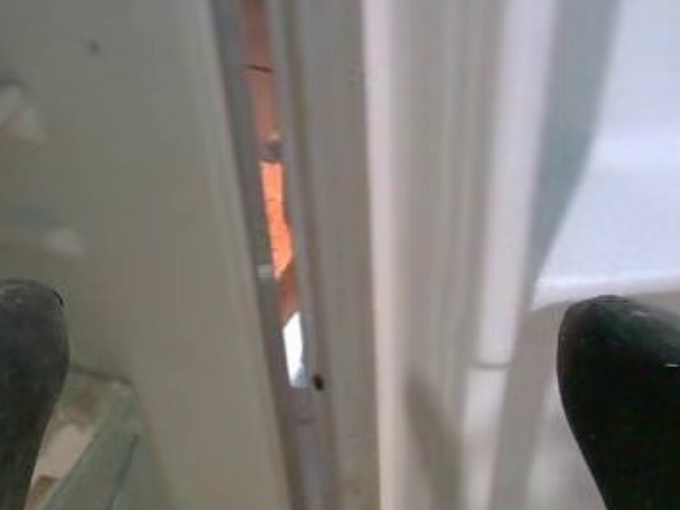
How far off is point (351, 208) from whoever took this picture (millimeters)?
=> About 295 millimeters.
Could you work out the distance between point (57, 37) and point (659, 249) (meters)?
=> I get 0.217 meters.
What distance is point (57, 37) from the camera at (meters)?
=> 0.283 meters or so.
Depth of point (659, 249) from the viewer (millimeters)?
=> Estimated at 248 millimeters.
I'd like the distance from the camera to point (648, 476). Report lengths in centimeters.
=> About 8.4 centimeters.
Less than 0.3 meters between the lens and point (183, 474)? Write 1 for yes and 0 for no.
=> 0
